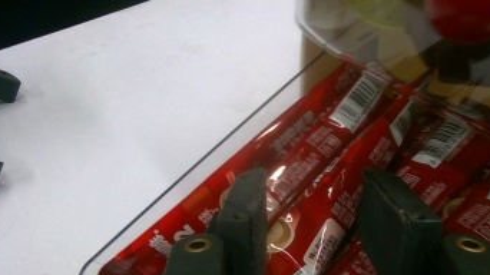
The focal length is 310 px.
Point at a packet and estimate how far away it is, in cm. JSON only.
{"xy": [305, 234], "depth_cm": 9.1}
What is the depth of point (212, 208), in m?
0.116
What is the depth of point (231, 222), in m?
0.068
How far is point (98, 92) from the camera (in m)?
0.262
